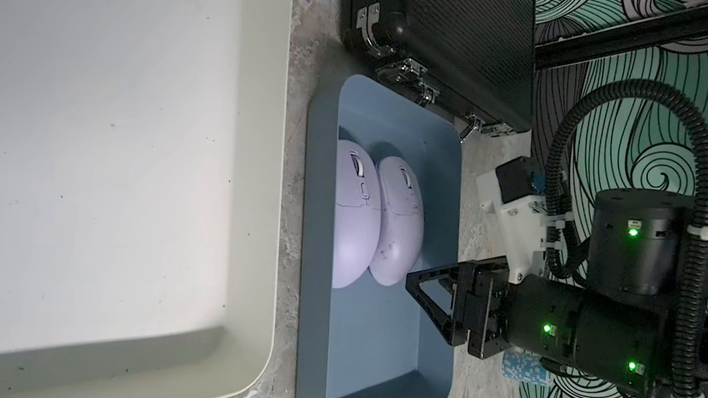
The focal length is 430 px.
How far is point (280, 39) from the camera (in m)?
0.26
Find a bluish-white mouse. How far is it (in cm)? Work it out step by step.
Pixel: (401, 234)
Edge pixels: (393, 283), (403, 159)
Size in the image = sqrt((403 - 393)^2 + (283 - 159)^2) = 124 px
True size: about 10.6 cm
Distance from the camera = focal length * true size / size in the image = 430 * 10.6 / 124 = 36.8 cm
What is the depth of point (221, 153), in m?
0.27
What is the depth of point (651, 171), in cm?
68.5
